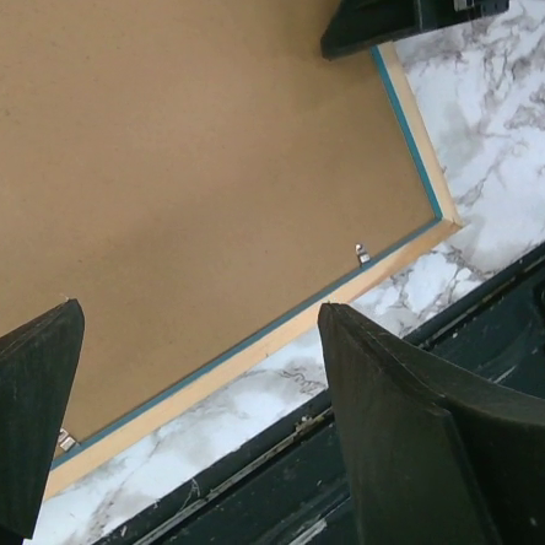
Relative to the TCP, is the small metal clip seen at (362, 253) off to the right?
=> Yes.
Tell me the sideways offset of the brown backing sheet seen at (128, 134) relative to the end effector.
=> The side offset from the fingertips to the brown backing sheet seen at (128, 134) works out to 2.2 inches to the left.
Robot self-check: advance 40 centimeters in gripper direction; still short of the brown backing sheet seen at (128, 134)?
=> No.
